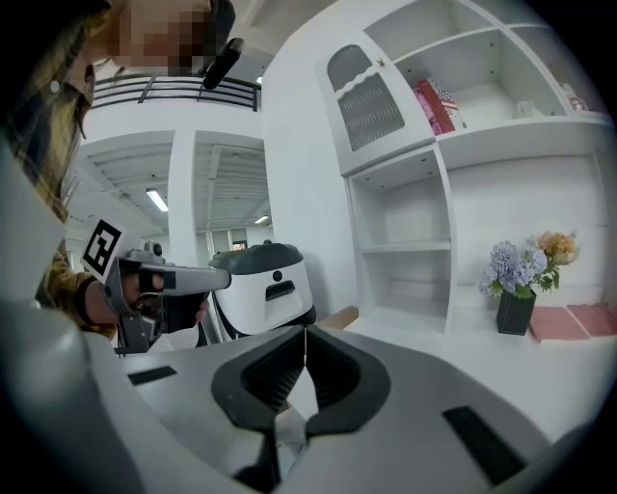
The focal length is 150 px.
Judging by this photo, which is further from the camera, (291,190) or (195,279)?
(291,190)

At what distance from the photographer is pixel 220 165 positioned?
1.936m

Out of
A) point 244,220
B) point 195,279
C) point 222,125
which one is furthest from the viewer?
point 244,220

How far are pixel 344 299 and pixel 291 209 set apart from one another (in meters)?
0.801

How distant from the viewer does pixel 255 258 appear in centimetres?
64.3

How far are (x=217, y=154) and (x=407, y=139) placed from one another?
217.5cm

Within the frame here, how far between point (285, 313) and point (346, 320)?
0.979 ft

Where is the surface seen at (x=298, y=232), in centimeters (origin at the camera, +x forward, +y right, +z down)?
(114.5, -8.9, -14.2)

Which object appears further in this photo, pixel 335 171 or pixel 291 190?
pixel 291 190

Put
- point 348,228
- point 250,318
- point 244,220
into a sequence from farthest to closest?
point 244,220 > point 348,228 > point 250,318

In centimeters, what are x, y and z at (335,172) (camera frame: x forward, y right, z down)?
(76.1, 15.0, -44.2)

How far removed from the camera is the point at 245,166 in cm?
217.2

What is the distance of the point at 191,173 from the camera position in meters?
0.996

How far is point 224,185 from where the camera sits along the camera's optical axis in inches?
102.34

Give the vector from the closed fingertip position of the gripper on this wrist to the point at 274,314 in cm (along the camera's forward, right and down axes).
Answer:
(54.9, -16.2, 25.5)

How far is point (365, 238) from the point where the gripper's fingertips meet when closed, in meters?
0.422

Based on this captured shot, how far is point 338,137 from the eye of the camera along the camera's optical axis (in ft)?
1.388

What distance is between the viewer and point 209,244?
4.892 m

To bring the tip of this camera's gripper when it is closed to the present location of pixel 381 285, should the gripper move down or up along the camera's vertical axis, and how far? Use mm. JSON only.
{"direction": "down", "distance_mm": 87}

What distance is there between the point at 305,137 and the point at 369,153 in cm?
80.5

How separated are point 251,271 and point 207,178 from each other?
2.543 m

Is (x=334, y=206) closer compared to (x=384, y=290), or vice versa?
(x=384, y=290)

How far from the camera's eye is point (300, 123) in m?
0.921

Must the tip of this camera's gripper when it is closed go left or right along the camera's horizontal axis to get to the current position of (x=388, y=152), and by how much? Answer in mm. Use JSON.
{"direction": "right", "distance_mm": 214}

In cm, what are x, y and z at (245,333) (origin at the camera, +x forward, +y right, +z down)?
(57.7, -29.1, 37.8)

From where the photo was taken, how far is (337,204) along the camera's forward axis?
792 mm

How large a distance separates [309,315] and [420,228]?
704mm
